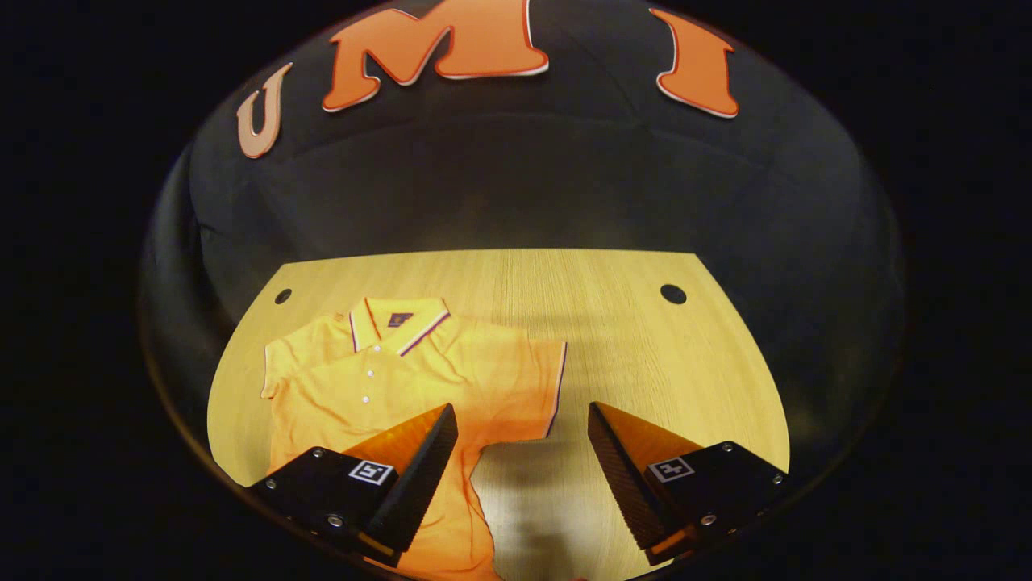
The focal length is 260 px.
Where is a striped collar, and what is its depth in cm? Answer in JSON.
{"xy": [392, 321], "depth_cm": 37.0}
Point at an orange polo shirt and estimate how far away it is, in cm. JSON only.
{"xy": [384, 360], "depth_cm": 30.7}
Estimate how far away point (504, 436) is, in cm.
24.1
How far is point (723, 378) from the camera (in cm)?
26.3
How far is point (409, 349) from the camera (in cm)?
32.0
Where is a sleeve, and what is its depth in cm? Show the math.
Pixel: (518, 365)
Endpoints: (477, 385), (562, 375)
Span in pixels = √((562 - 477)² + (385 - 375)²) = 86 px
Real span ≈ 10.3 cm
Distance from the camera = focal length × real span / span in pixels = 260 × 10.3 / 86 = 31.1 cm
